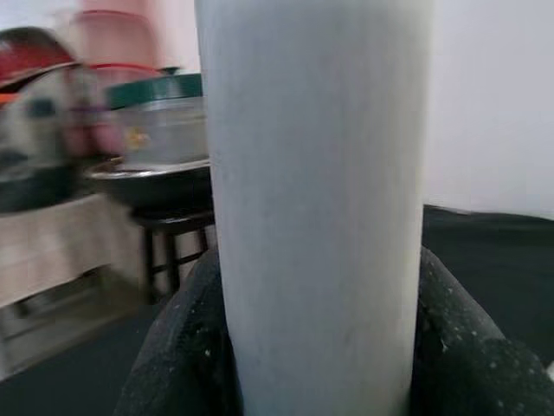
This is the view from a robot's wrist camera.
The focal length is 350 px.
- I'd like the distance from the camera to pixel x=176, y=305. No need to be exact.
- 7 cm.
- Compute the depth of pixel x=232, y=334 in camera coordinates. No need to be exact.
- 6 cm.
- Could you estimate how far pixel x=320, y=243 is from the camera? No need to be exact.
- 5 cm.
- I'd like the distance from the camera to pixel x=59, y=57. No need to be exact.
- 85 cm.
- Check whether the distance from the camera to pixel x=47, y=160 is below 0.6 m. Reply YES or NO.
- NO.
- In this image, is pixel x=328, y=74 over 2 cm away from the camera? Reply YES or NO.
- YES.
